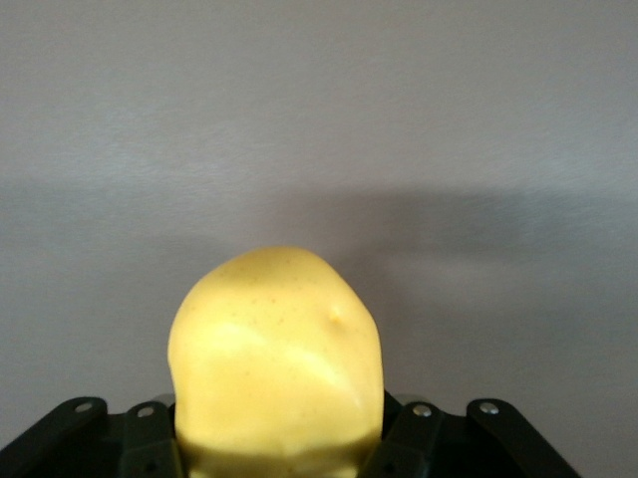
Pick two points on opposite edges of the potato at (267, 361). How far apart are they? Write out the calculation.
True size ≈ 6.1 cm
Edges: (168, 361), (381, 361)
Apparent size = 381 − 168 = 213 px
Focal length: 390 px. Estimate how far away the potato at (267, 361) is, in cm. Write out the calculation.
Distance = focal length × true size ÷ apparent size = 390 × 6.1 ÷ 213 = 11.2 cm
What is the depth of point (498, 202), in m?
0.17
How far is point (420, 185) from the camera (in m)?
0.17
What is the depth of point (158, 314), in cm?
18.8
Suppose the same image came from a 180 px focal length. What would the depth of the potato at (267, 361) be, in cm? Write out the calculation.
Distance = focal length × true size ÷ apparent size = 180 × 6.1 ÷ 213 = 5.2 cm
